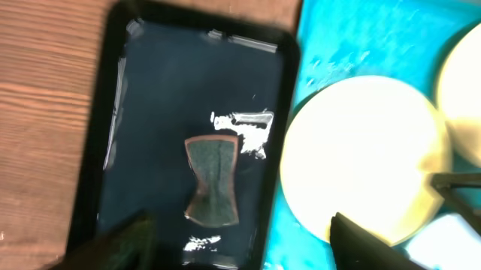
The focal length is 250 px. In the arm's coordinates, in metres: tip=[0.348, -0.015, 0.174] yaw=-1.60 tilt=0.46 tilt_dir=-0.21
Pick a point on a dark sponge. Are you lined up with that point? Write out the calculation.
Dark sponge: pixel (213, 180)
Spot straight below the gripper: (226, 166)
Offset right in the image ≈ -0.015 m
Offset up in the image ≈ -0.013 m
Image right, in the arm's axes = (cos(yaw), sin(yaw)) = (cos(-1.60), sin(-1.60)) = (-0.029, -1.000)
Image up, in the arm's axes = (-sin(yaw), cos(yaw)) = (1.000, -0.029)
Move = offset right · image right + offset up · image up = -0.015 · (-0.029, -1.000) + (-0.013) · (1.000, -0.029) = (-0.013, 0.015) m
Goal = tip + move = (0.348, -0.015) + (-0.013, 0.015) = (0.335, 0.000) m
Length of the move = √((-0.013)² + 0.015²) = 0.01985 m
Lined up (within 0.02 m)? 0.01985 < 0.02, so yes
